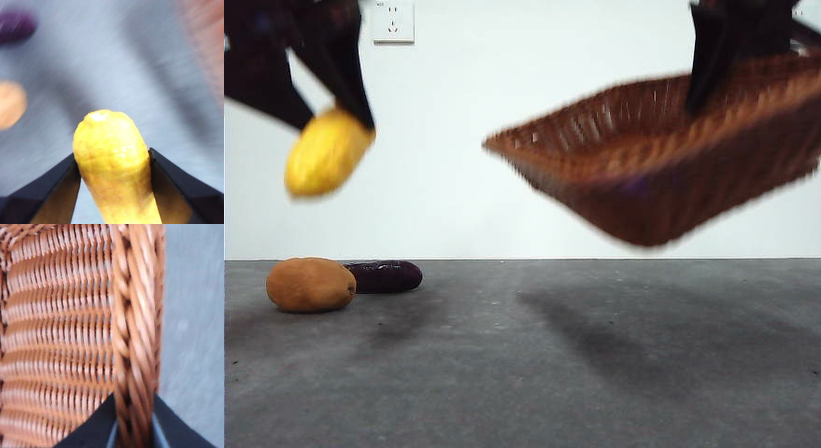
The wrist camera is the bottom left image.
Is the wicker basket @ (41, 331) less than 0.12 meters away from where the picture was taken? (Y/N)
N
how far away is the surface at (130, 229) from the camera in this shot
about 0.097 meters
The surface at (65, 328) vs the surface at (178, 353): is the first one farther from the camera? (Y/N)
N
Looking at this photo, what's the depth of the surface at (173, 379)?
about 0.311 meters
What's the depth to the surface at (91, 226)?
about 0.207 meters
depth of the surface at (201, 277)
about 0.330 meters
